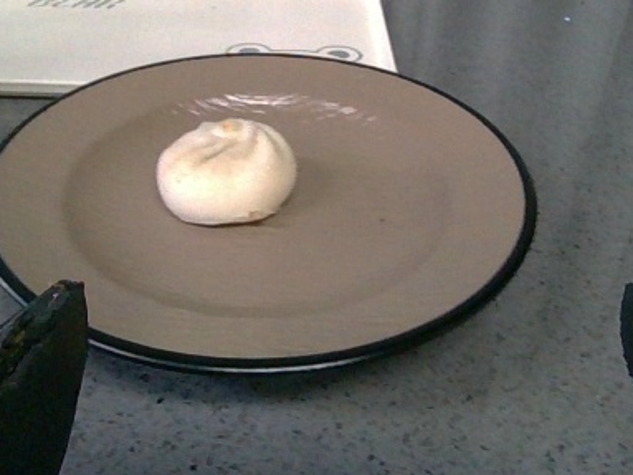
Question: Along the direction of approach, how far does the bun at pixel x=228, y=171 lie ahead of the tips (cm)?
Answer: Approx. 14.7 cm.

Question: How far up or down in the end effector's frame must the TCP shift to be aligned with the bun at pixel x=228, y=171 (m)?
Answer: 0.067 m down.

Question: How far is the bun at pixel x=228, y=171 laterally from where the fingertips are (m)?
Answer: 0.031 m left.

